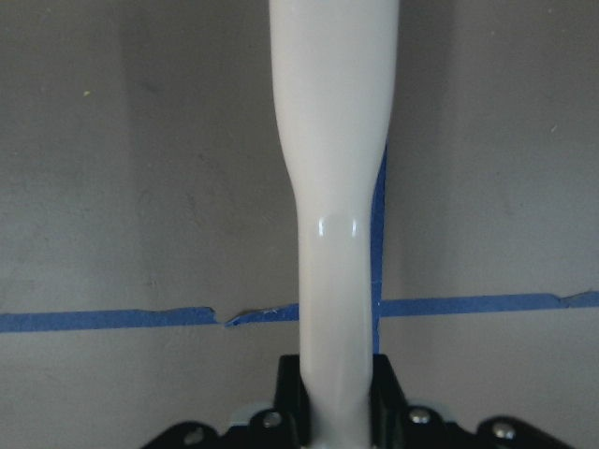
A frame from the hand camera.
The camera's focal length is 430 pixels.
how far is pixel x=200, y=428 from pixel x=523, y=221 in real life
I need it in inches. I'd say 7.7 inches.
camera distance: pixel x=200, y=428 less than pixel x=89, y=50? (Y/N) Y
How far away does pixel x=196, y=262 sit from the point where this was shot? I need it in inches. The camera is 8.6 inches from pixel x=196, y=262.
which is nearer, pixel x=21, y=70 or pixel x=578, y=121 It's pixel x=21, y=70.
